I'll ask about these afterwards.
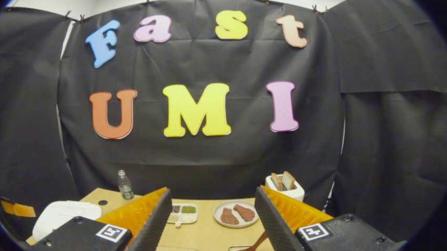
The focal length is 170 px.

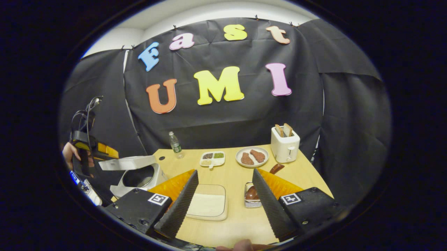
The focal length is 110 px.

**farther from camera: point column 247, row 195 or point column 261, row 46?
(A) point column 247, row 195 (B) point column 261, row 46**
(B)

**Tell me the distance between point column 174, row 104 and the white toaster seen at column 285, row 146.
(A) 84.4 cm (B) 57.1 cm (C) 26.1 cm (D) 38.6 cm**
(A)

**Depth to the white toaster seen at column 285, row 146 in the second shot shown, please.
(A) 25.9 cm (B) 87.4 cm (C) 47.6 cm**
(C)

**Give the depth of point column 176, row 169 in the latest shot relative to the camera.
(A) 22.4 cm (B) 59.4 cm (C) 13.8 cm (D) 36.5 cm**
(B)

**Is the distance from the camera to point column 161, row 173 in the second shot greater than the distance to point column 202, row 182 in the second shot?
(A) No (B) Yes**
(A)

